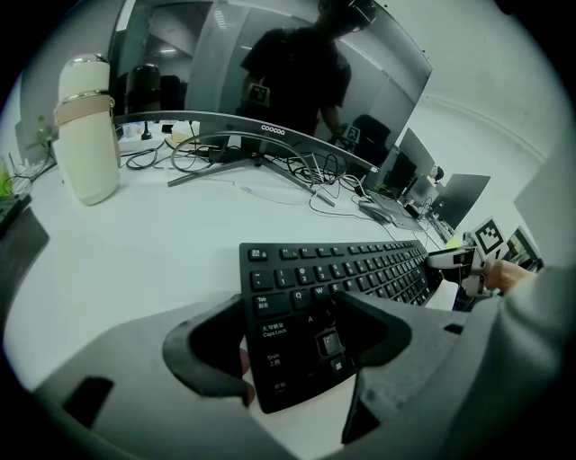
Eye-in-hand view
<question>How far into the scene is the point at (213,216), counting from the camera? A rough figure will do.</question>
<answer>Seen from the camera, the point at (213,216) lies at a depth of 17 centimeters.</answer>
<question>How far into the scene is the point at (265,165), counting from the camera? A rough figure will do.</question>
<answer>Seen from the camera, the point at (265,165) lies at a depth of 34 centimeters.</answer>
<question>How far into the scene is the point at (267,202), counting from the camera? A rough figure will do.</question>
<answer>Seen from the camera, the point at (267,202) lies at a depth of 23 centimeters.</answer>
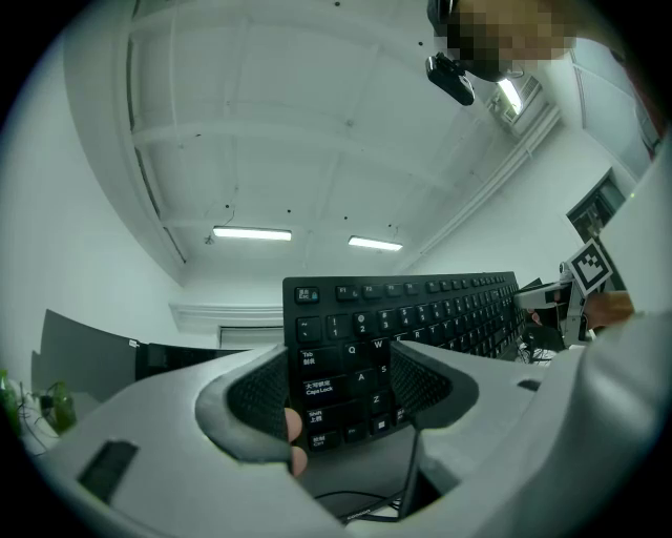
<question>How far into the scene is the point at (414,191), counting from the camera? A rough figure will do.</question>
<answer>Seen from the camera, the point at (414,191) lies at a depth of 267 centimeters.</answer>
<question>How far into the scene is the point at (267,194), counting from the camera? A rough figure will do.</question>
<answer>Seen from the camera, the point at (267,194) lies at a depth of 234 centimeters.</answer>
<question>How far into the scene is the point at (422,187), counting from the camera? A rough figure will do.</question>
<answer>Seen from the camera, the point at (422,187) lies at a depth of 259 centimeters.</answer>
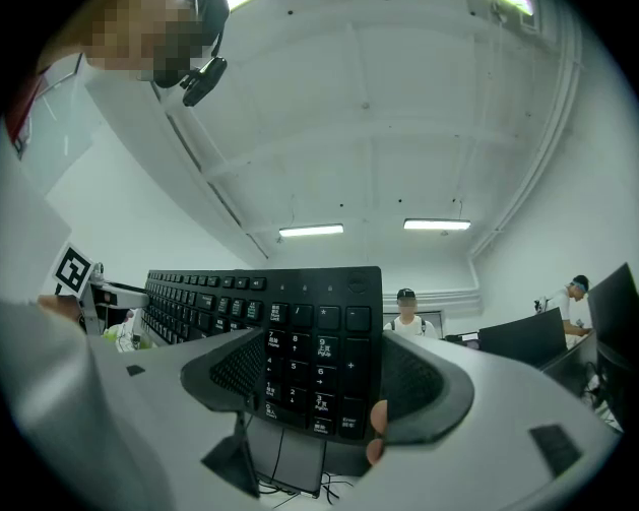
<question>How far into the scene is the point at (395,249), counting from the camera? A rough figure will do.</question>
<answer>Seen from the camera, the point at (395,249) lies at a depth of 351 centimeters.</answer>
<question>How far into the scene is the point at (273,131), counting from the camera? A rough figure will do.</question>
<answer>Seen from the camera, the point at (273,131) lies at a depth of 179 centimeters.</answer>
<question>How far into the scene is the point at (418,209), counting from the camera? A rough figure will do.</question>
<answer>Seen from the camera, the point at (418,209) lies at a depth of 258 centimeters.</answer>
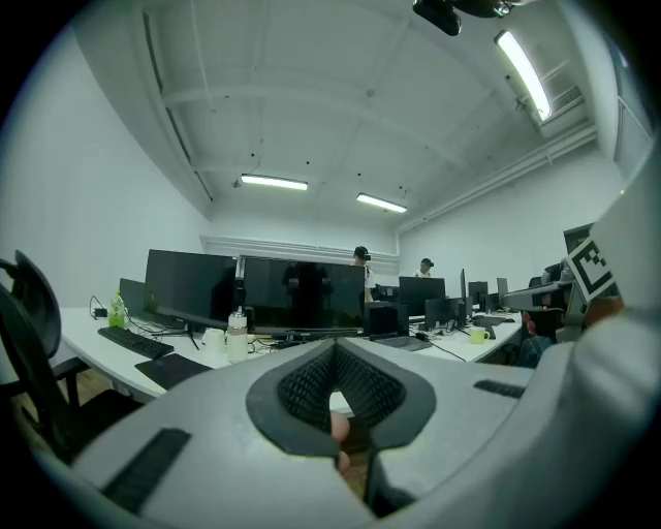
<question>How far into the scene is the point at (295,241), counting from the camera? A rough figure will do.</question>
<answer>Seen from the camera, the point at (295,241) lies at a depth of 389 centimeters.</answer>
<question>How far into the scene is the point at (264,255), counting from the camera? A rough figure will do.</question>
<answer>Seen from the camera, the point at (264,255) lies at a depth of 372 centimeters.</answer>
<question>How far into the scene is the point at (218,200), counting from the camera? A rough figure will do.</question>
<answer>Seen from the camera, the point at (218,200) lies at a depth of 347 centimeters.</answer>
